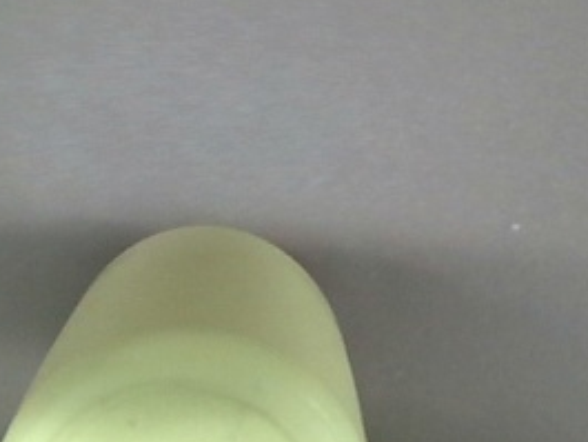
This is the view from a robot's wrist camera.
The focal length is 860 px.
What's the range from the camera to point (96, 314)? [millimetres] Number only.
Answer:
168
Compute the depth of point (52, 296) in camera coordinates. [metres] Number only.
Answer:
0.222
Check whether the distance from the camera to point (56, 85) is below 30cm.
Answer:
yes
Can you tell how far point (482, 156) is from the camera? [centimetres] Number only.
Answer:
23.0
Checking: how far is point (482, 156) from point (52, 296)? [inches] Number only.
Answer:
4.7
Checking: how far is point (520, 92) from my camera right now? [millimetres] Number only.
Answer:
230
